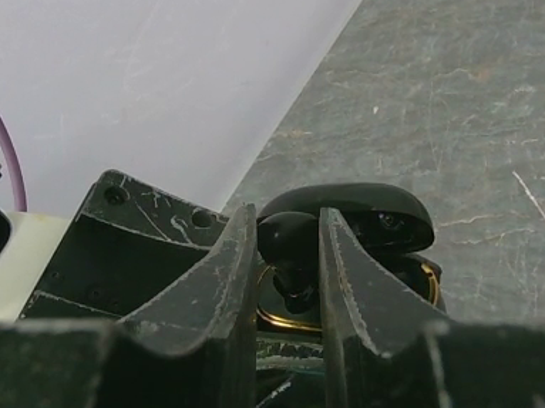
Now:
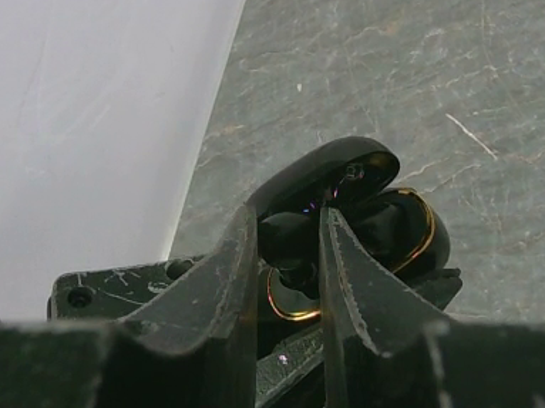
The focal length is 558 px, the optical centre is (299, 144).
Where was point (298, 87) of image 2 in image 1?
[374, 109]
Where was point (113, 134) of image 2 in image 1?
[189, 106]
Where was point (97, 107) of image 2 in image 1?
[182, 77]
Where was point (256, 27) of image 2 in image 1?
[352, 44]
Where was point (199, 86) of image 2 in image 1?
[283, 86]
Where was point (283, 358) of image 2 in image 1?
hidden
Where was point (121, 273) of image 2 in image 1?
moved
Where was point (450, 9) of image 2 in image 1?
out of view
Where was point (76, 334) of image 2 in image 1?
on the gripper
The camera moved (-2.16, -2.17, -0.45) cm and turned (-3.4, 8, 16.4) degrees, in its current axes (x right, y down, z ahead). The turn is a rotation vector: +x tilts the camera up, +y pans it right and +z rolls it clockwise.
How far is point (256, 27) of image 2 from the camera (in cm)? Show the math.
Same point in image 1: (352, 44)
Lens distortion: small
With the camera's turn undone = (352, 44) rotated by (3.4, -8, -16.4) degrees = (240, 10)
Shift in y = 10 - 27 = -17 px
Pixels from centre = 10 - 144 = -134 px
Depth = (focal length × move down - pixels from centre × move ahead) / shift = (558 × (-2.17) - (-134) × (-0.45)) / (-17) = (-1210.86 - 60.3) / (-17) = -1271.16 / (-17) = 74.8 cm
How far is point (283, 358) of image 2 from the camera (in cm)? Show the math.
Same point in image 1: hidden, so can't triangulate
Depth ≈ 15.8 cm
